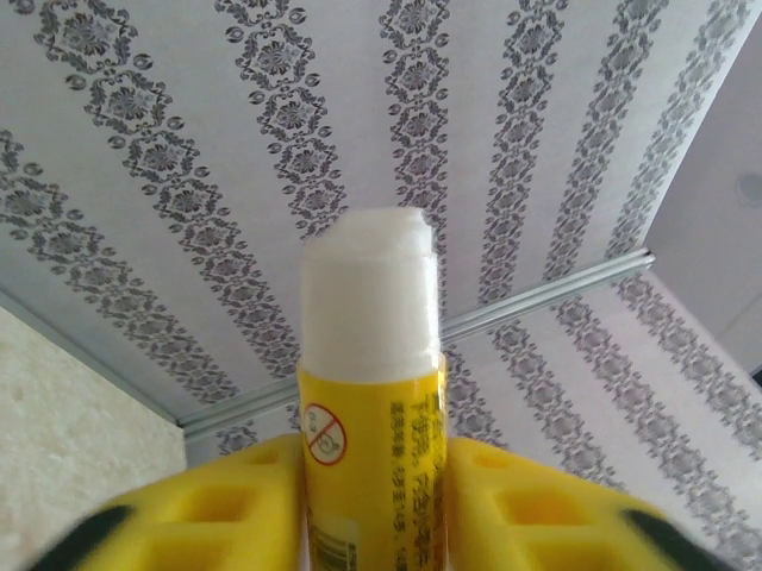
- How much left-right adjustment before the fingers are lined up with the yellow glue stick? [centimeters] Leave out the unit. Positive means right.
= -0.1
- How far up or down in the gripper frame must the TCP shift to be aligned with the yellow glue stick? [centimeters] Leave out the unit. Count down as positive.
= -3.0
